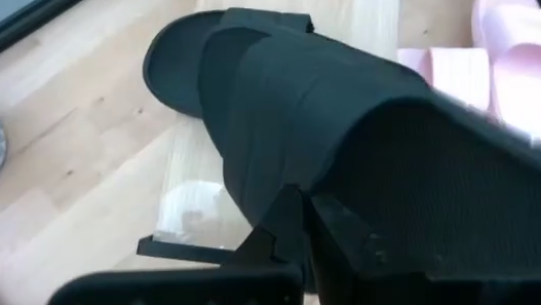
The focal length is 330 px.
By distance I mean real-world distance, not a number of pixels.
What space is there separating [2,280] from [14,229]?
5.7 centimetres

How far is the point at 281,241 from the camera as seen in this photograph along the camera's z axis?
69 mm

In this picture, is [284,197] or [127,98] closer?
[284,197]

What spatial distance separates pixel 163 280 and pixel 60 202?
442mm

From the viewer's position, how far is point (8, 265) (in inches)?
15.28

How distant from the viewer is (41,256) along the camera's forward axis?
0.393 m

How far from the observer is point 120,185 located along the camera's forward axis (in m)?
0.414

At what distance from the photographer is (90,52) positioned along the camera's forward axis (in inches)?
17.07

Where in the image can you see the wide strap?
[277, 113]

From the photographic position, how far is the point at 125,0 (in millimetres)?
448

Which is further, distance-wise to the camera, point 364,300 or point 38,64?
point 38,64

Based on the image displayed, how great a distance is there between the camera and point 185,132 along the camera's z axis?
243 mm

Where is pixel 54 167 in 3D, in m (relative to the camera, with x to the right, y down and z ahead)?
(-0.262, 0.019, 0.409)

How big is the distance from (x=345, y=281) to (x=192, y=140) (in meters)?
0.194

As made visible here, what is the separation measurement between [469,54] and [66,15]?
518 millimetres

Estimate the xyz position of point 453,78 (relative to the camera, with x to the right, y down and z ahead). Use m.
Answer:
(0.226, -0.092, 0.402)

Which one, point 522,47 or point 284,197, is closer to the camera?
point 284,197

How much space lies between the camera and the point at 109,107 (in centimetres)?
42.7
